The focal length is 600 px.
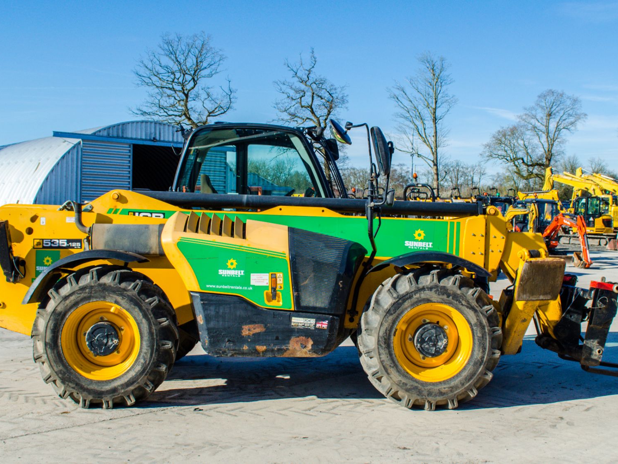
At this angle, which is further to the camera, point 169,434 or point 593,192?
point 593,192

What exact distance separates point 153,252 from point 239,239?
69cm

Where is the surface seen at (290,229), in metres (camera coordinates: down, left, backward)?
(-0.02, 0.14, -4.74)

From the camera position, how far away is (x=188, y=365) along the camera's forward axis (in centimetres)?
604

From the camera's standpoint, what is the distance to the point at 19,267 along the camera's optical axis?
5004 millimetres

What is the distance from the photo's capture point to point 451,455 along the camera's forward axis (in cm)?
375

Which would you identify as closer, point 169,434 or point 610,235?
point 169,434

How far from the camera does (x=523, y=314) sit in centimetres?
494

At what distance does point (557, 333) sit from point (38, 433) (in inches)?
165

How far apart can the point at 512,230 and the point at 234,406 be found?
2.84m

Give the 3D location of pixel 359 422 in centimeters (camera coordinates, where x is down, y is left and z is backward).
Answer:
(139, -36, -436)

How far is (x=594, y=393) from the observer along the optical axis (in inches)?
205

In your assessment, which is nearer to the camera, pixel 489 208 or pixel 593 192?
pixel 489 208

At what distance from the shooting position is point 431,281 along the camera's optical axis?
4.69 meters

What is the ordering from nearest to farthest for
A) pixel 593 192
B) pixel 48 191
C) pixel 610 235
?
pixel 48 191, pixel 610 235, pixel 593 192

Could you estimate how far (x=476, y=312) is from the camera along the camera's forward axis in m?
4.65

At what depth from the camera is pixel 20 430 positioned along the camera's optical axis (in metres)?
4.09

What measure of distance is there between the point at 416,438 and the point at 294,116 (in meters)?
22.7

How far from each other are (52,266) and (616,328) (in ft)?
24.6

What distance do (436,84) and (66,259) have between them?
3012 centimetres

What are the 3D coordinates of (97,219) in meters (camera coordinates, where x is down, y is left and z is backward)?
(-0.10, 1.73, -4.97)

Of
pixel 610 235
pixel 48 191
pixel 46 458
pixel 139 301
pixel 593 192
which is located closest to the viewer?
pixel 46 458

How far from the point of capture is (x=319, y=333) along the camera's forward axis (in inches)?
184
